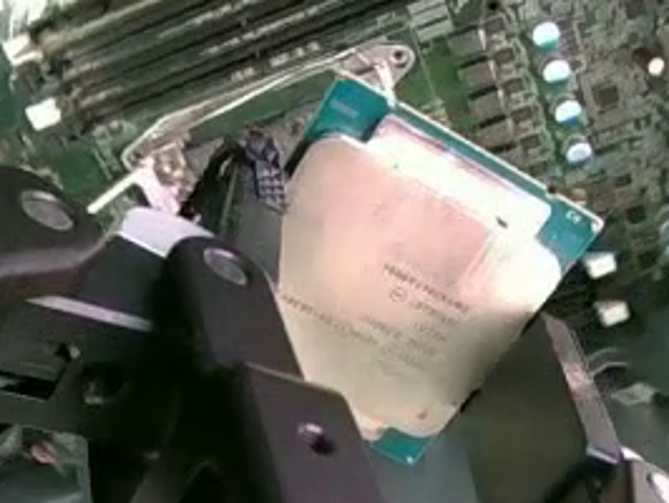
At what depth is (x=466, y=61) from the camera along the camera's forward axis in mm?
323

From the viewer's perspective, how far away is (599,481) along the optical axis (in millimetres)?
129

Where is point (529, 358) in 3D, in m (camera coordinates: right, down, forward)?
(0.030, 0.017, 0.154)

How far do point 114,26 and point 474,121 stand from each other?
4.67 inches

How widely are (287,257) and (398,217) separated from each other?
0.058 feet

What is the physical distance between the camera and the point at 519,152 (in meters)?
0.333

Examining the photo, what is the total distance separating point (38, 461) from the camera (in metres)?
0.421

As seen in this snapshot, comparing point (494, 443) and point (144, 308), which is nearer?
point (144, 308)

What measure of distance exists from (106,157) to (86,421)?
244 millimetres

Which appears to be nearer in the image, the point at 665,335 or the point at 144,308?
the point at 144,308

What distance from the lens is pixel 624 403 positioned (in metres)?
0.329

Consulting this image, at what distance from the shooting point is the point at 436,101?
33.0 cm

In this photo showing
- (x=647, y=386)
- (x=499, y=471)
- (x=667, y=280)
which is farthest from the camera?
(x=667, y=280)

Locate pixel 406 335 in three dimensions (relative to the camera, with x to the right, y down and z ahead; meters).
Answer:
(0.011, 0.013, 0.157)

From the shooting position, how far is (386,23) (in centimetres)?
31.9

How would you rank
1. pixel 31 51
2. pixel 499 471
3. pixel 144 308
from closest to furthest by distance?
pixel 144 308
pixel 499 471
pixel 31 51

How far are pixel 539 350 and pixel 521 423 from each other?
0.040ft

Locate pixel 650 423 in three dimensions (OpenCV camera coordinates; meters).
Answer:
(0.102, 0.056, 0.318)

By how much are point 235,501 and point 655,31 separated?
27.3 centimetres

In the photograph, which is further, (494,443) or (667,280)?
(667,280)

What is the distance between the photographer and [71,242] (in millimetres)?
106

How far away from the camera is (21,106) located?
33.5 centimetres

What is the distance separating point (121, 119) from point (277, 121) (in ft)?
0.169
